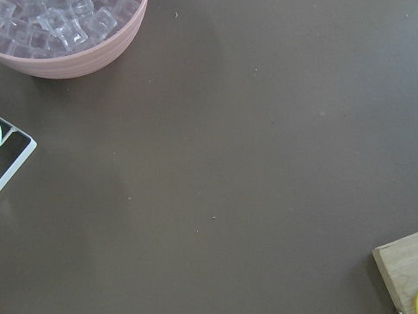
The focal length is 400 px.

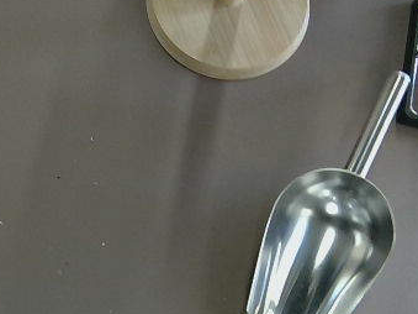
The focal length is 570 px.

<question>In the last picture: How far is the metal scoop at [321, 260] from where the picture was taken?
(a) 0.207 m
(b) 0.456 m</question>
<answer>(b) 0.456 m</answer>
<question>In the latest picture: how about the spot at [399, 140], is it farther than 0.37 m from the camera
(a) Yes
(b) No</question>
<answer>(a) Yes</answer>
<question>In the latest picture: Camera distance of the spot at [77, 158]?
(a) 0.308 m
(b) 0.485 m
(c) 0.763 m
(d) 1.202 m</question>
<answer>(b) 0.485 m</answer>
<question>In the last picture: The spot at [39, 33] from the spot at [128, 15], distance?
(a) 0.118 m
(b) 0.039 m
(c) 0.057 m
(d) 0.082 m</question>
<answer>(d) 0.082 m</answer>
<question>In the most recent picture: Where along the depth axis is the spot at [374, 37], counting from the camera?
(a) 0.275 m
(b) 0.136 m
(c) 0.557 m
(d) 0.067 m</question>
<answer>(c) 0.557 m</answer>
